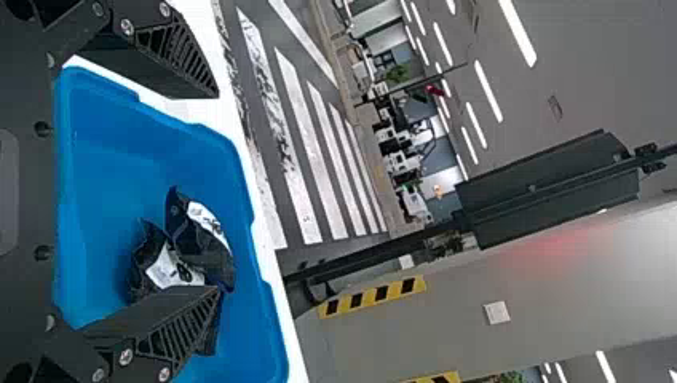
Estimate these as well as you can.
How far apart are the point at column 187, row 107 and the point at column 538, row 118 in real space, point to point?
[A] 16 feet
[B] 7 feet
[C] 25 feet
[D] 11 feet
A
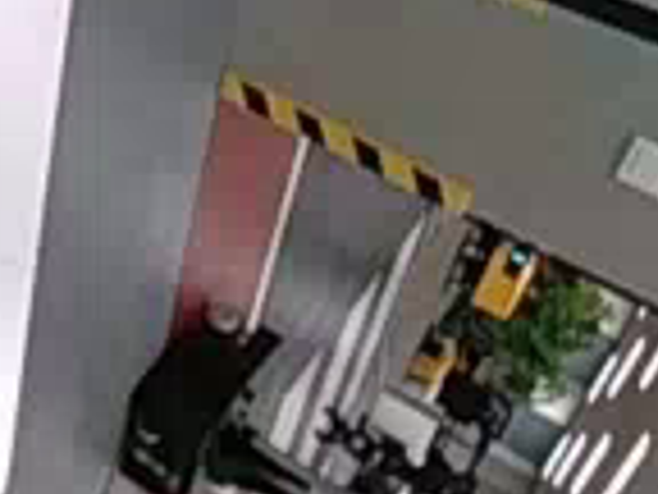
How far apart are the point at column 427, row 157 and the point at column 491, row 363 in real space, point to point?
[A] 28 feet
[B] 48 feet
A
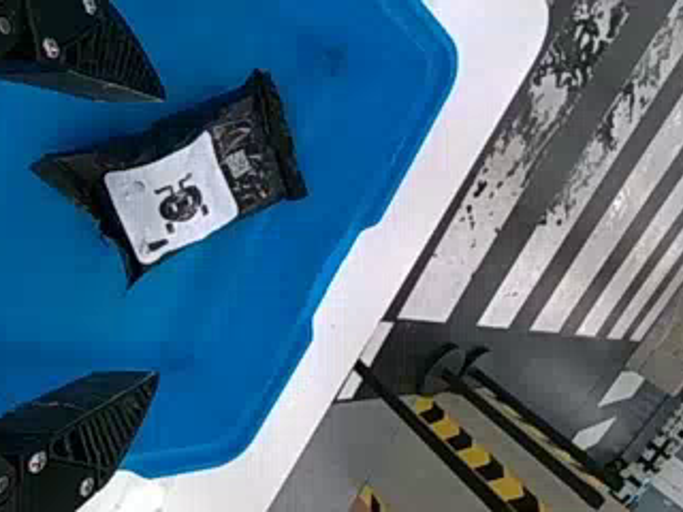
How far apart are the point at column 434, row 265 and the point at column 191, row 376 in real space, point to point?
[A] 10 feet
[B] 6 feet
B
